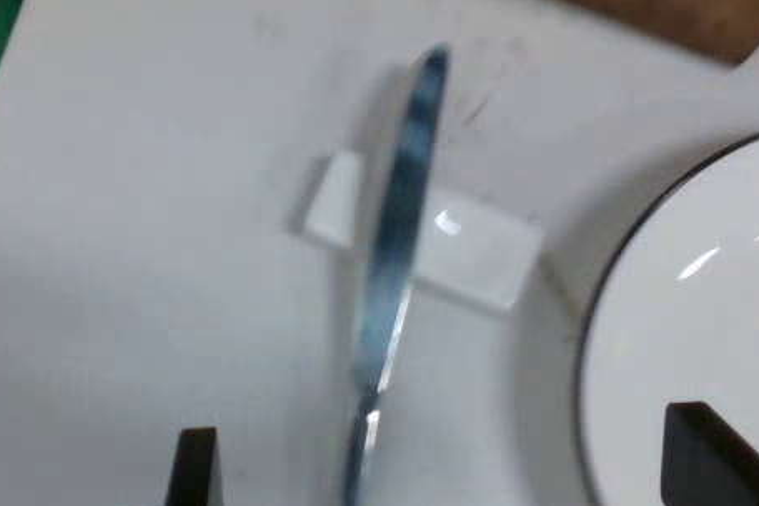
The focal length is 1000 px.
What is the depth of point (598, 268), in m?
0.335
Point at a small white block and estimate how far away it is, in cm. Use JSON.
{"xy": [485, 255], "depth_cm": 32.2}
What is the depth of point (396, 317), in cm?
32.9
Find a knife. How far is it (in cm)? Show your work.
Pixel: (391, 262)
Endpoints: (356, 313), (402, 322)
Size in pixels = sqrt((402 - 356)^2 + (322 - 313)^2) = 47 px
Real size: about 1.6 cm
Depth = focal length * real size / size in pixels = 1000 * 1.6 / 47 = 34.0 cm
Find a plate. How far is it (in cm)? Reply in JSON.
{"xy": [708, 347], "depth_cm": 32.0}
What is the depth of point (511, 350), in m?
0.333
